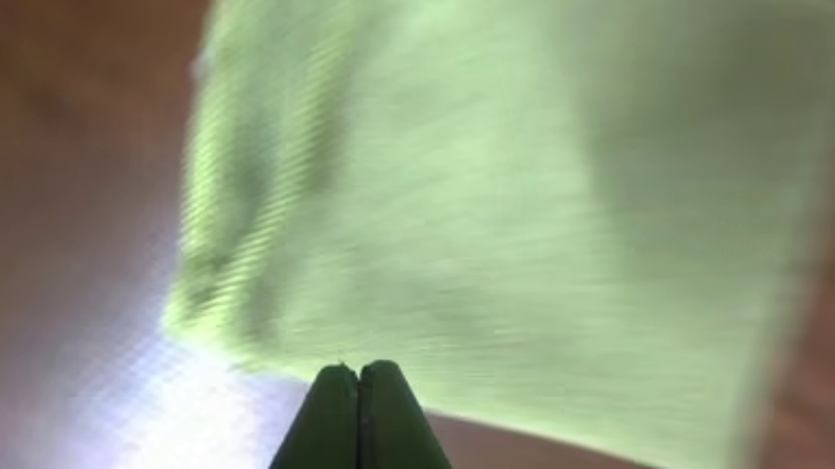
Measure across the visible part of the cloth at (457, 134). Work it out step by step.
True size ≈ 18.2 cm
Opposite edges: (205, 39), (813, 268)
Apparent size = sqrt((813 - 205)^2 + (268 - 39)^2) = 650 px
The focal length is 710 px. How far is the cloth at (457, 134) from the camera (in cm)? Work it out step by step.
Depth = focal length * true size / apparent size = 710 * 18.2 / 650 = 19.9 cm
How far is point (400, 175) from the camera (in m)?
0.206
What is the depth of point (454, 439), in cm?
21.1
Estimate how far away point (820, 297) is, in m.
0.191
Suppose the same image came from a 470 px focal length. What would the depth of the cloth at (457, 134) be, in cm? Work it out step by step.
Depth = focal length * true size / apparent size = 470 * 18.2 / 650 = 13.2 cm
